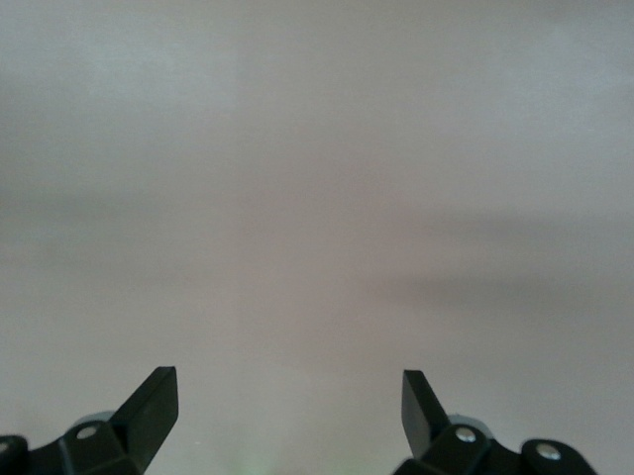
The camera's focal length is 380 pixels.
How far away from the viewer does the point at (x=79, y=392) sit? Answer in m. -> ~0.565 m
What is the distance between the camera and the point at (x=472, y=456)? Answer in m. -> ~0.096 m
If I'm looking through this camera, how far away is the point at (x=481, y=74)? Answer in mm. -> ~440 mm
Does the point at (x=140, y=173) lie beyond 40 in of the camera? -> no
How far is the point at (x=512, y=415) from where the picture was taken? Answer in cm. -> ~54.7 cm
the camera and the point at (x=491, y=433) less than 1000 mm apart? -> yes
